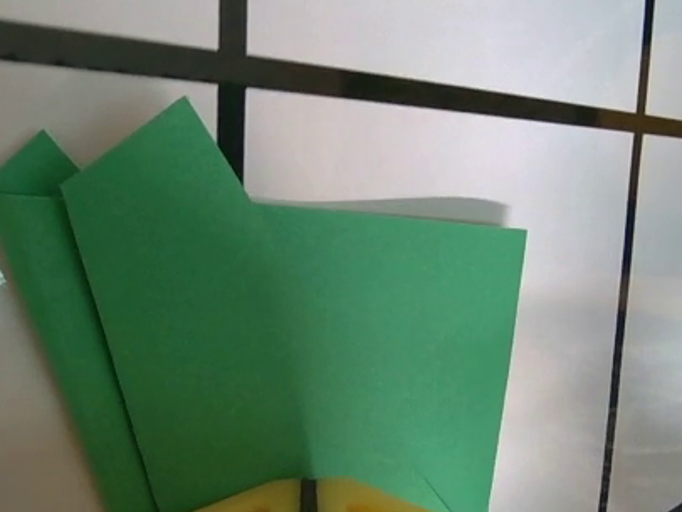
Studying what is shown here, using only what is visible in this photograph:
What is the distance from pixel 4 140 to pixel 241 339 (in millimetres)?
36

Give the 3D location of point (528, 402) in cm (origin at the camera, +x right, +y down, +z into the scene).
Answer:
(3.6, 2.8, 13.0)

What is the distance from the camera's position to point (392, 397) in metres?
0.10

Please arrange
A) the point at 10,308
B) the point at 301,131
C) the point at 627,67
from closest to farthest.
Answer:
the point at 10,308 → the point at 301,131 → the point at 627,67

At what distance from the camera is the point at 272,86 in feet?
0.28

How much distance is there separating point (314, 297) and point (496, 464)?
5.9cm

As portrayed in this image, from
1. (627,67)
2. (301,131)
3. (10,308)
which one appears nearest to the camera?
(10,308)

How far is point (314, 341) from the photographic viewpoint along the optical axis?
90 millimetres

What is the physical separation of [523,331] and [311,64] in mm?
67

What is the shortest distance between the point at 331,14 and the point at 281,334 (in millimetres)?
43

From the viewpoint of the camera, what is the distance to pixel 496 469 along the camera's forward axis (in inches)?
4.94

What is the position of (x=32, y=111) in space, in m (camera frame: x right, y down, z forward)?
(-0.031, -0.015, 0.065)

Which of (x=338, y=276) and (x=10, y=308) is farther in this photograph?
(x=338, y=276)

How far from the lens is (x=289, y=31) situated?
0.09 meters

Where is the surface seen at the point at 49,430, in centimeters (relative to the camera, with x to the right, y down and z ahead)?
(-3.2, 1.9, 7.0)

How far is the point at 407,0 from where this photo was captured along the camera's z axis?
97 mm

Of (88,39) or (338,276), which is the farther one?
(338,276)

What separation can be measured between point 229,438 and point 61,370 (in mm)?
24

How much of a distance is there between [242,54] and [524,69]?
5.7 cm

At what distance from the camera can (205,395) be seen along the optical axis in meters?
0.08

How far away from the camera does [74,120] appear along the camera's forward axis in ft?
0.22

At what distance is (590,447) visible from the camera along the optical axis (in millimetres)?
148
